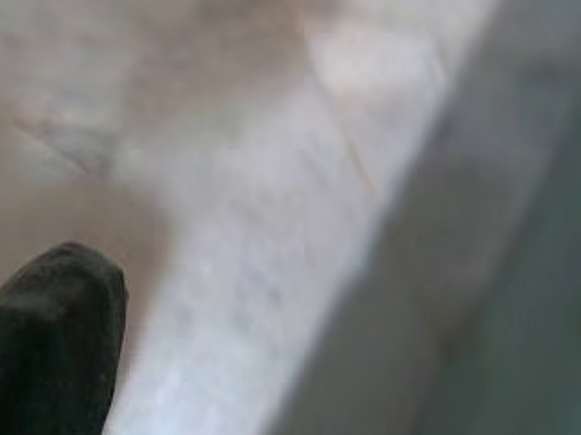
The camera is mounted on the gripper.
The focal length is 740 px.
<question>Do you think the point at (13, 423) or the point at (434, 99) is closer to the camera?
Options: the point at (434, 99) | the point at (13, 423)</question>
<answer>the point at (13, 423)</answer>
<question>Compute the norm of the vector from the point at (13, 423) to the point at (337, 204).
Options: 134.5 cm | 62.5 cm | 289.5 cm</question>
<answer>62.5 cm</answer>
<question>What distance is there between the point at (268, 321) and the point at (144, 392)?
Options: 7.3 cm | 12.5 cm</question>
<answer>12.5 cm</answer>
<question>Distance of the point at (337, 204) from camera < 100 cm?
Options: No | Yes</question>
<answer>Yes</answer>
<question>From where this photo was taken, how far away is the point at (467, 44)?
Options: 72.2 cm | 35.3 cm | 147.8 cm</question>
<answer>72.2 cm</answer>
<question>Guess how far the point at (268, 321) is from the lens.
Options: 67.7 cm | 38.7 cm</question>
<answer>67.7 cm</answer>
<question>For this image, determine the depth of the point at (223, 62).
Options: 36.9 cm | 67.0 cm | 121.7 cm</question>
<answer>67.0 cm</answer>
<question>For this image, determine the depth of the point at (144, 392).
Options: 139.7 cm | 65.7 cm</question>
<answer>65.7 cm</answer>
